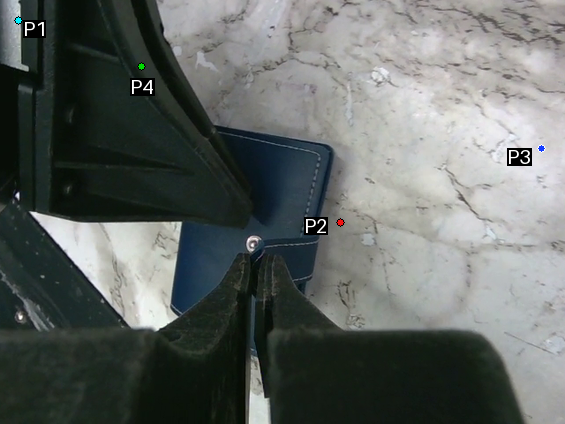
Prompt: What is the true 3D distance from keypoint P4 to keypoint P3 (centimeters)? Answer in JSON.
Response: {"result_cm": 14.6}

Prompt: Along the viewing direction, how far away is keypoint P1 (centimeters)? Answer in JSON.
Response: {"result_cm": 10.1}

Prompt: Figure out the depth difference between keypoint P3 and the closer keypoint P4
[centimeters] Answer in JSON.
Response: {"result_cm": 2.5}

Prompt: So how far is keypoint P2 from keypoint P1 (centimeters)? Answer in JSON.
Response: {"result_cm": 14.0}

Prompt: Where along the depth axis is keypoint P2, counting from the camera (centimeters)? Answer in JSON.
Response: {"result_cm": 18.3}

